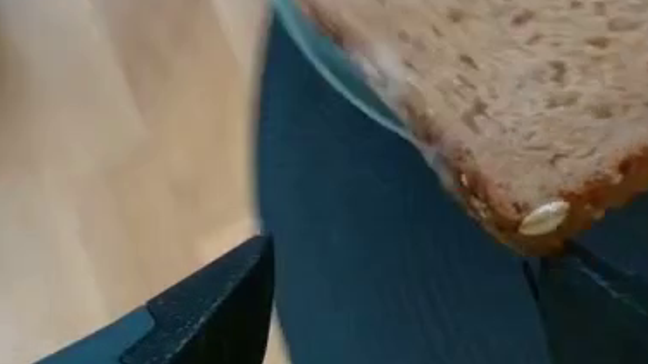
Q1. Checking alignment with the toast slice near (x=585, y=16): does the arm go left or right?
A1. Right.

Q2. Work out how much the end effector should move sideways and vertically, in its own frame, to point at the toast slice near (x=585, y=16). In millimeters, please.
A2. 37 mm right, 44 mm up.

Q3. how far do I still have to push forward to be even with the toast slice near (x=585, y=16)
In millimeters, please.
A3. 17 mm.

